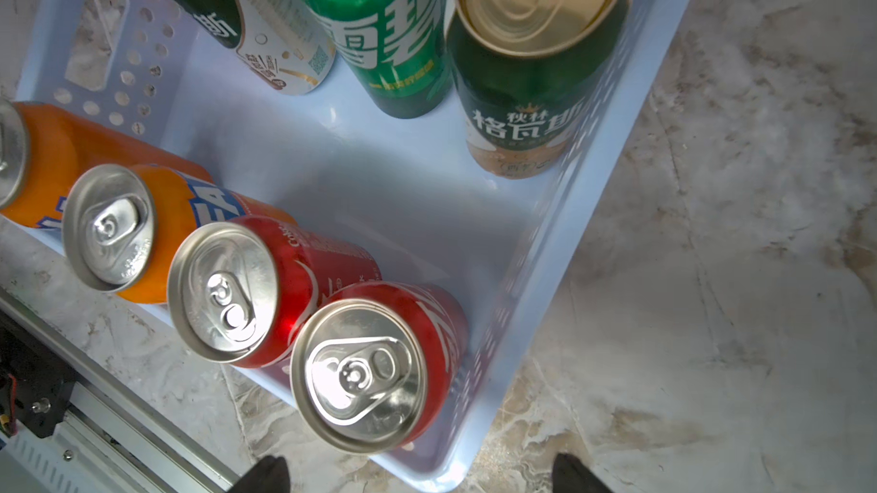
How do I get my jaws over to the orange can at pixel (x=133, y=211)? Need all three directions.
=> 5.1 inches to the left, then 2.0 inches up, then 3.1 inches forward
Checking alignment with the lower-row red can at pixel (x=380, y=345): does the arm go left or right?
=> left
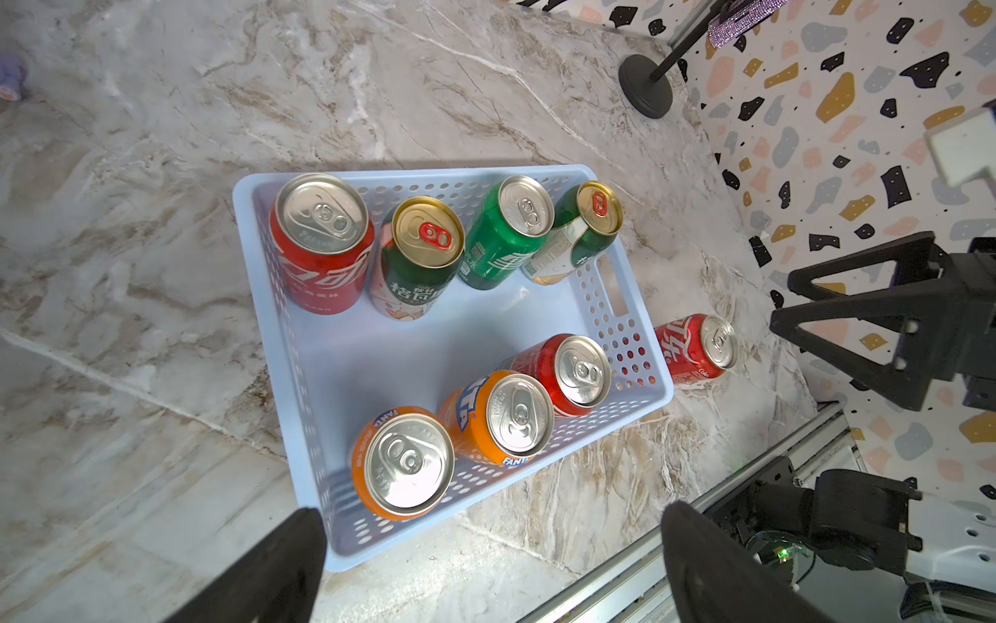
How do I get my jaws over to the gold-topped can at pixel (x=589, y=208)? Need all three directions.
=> 3.6 inches to the right, then 1.2 inches up, then 10.7 inches forward
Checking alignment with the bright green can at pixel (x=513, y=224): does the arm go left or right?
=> right
